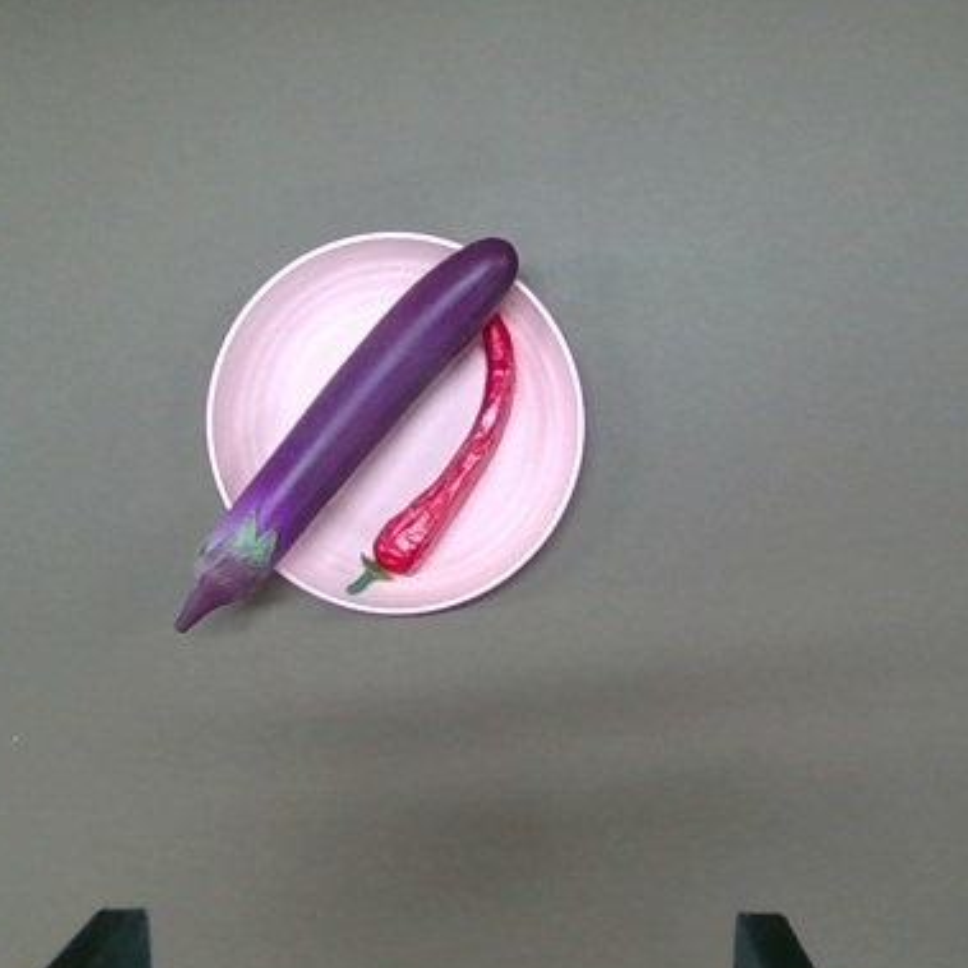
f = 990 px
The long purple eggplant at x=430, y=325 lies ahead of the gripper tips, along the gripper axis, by 31.9cm.
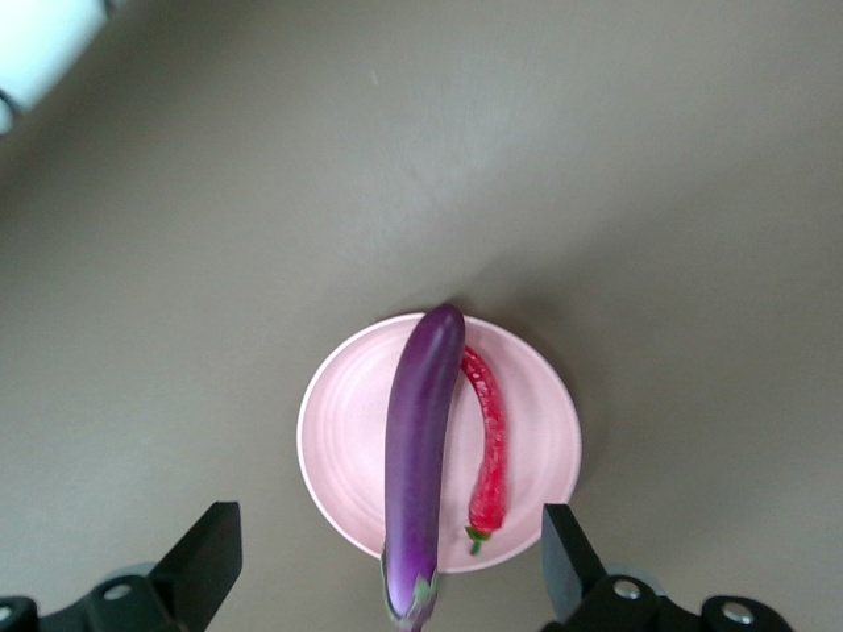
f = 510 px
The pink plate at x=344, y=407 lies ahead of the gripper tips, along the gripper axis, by 20.9cm.
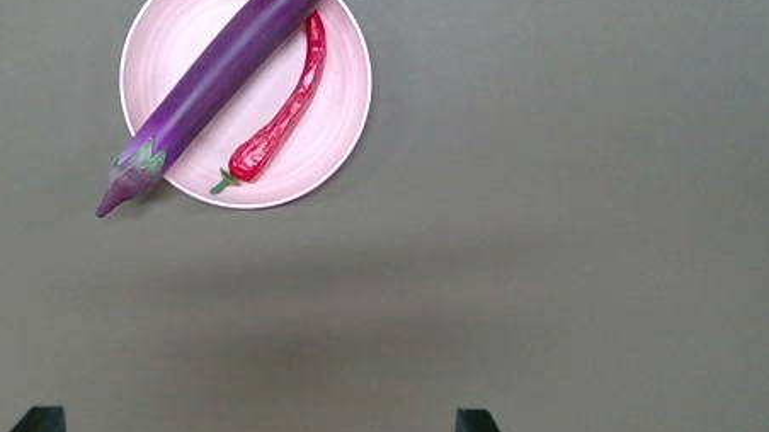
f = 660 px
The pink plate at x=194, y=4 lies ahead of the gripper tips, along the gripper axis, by 37.5cm.
